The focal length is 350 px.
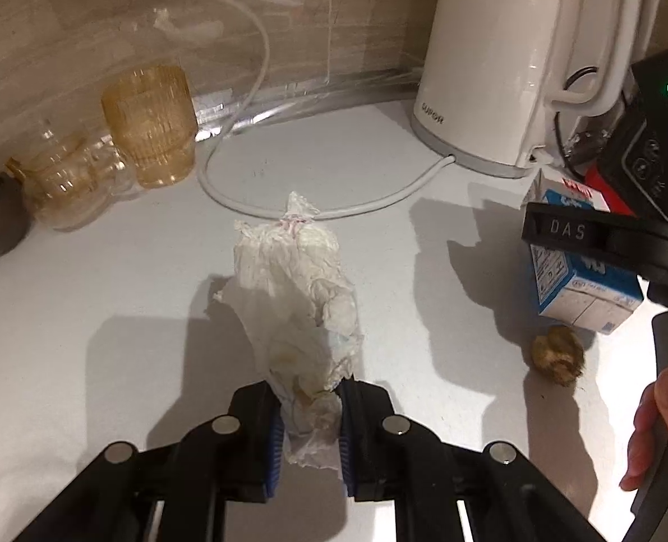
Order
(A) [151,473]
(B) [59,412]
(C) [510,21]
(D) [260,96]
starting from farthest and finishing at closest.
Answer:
(D) [260,96] > (C) [510,21] > (B) [59,412] > (A) [151,473]

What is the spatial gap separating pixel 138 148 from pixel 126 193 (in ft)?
0.13

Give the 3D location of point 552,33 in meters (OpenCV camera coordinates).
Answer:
(0.174, -0.184, 0.180)

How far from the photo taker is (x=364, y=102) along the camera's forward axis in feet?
1.11

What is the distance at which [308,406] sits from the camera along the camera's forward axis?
0.296ft

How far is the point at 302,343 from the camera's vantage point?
0.10m

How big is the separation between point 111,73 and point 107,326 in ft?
0.75

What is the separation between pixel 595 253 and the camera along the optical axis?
0.12 m

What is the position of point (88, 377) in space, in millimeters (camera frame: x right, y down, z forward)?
(-137, 60, 152)

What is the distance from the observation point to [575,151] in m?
0.28

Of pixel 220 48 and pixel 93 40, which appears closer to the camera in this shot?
pixel 93 40

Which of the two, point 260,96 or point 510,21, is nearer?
point 510,21

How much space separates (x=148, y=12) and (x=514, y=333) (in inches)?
14.74

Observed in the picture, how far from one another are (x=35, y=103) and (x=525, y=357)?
429 millimetres

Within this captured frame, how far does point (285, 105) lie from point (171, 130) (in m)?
0.14

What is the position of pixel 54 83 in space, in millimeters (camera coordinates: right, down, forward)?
(-246, -172, 197)

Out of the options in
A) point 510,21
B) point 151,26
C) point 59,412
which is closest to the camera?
point 59,412

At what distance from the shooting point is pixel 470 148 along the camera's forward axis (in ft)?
0.87

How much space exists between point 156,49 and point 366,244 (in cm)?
26.1

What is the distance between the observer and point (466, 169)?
0.27 meters

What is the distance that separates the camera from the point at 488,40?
208mm

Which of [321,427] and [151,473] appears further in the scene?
[321,427]

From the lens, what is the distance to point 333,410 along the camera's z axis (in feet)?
0.29
